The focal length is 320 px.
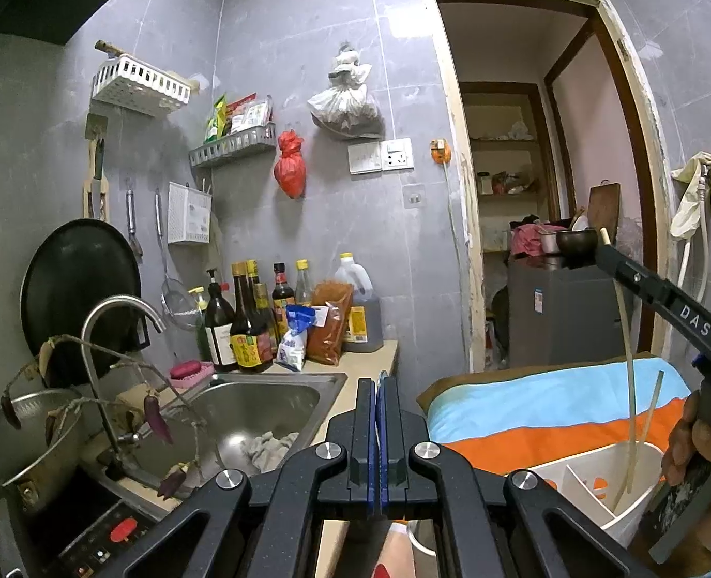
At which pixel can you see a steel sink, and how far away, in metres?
(267, 402), 0.677 metres

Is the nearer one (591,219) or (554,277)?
(554,277)

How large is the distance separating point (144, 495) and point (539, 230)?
196.9 cm

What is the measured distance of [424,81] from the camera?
75.2cm

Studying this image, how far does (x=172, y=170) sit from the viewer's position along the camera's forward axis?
29.32 inches

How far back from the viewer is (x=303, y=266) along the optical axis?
86.7 centimetres

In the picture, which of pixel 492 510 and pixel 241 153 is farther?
pixel 241 153

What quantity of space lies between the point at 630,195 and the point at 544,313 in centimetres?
72.4

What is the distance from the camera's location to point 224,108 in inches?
31.49

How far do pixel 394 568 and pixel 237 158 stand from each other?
1.006 metres

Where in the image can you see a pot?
(3, 454)

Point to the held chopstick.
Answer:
[631,387]

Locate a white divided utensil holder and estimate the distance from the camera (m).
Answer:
[562, 480], 0.163 m

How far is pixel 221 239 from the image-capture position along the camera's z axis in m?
0.942

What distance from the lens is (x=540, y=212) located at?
1.921 m

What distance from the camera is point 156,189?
68.8 cm

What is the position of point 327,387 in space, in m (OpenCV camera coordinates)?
(-0.059, 0.202, 0.629)

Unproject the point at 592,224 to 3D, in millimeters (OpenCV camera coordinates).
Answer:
(1199, -351, 1264)

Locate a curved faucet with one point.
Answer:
(87, 335)

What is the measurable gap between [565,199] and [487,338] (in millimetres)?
1087

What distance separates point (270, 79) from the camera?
2.735ft

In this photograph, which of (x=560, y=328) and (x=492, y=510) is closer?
(x=492, y=510)
